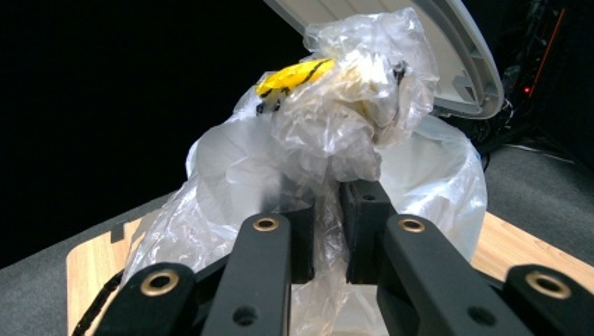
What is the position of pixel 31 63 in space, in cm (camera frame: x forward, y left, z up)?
(93.6, 82.0, 32.3)

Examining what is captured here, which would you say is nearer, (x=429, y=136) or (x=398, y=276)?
(x=398, y=276)

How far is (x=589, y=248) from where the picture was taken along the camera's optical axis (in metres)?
1.124

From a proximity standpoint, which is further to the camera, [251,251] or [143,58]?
[143,58]

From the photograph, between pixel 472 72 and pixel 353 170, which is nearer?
pixel 353 170

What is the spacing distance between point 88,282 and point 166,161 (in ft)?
2.887

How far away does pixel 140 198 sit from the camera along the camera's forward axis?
1314 millimetres

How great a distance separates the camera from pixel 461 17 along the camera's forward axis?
133 millimetres

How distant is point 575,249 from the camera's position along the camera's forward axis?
1125 mm

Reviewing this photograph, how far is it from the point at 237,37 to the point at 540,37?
140.9 centimetres

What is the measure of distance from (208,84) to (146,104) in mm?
240

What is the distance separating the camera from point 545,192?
1.387 m

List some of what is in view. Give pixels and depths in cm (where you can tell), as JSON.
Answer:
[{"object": "bag", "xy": [329, 132], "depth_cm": 8.5}, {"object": "yellow scrap", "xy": [289, 74]}]

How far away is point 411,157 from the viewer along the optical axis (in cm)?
28.5

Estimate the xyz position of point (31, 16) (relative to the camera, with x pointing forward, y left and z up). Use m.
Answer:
(0.883, 0.771, 0.442)

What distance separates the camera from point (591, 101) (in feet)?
4.330

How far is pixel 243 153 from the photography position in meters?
0.092

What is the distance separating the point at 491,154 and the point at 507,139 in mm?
113
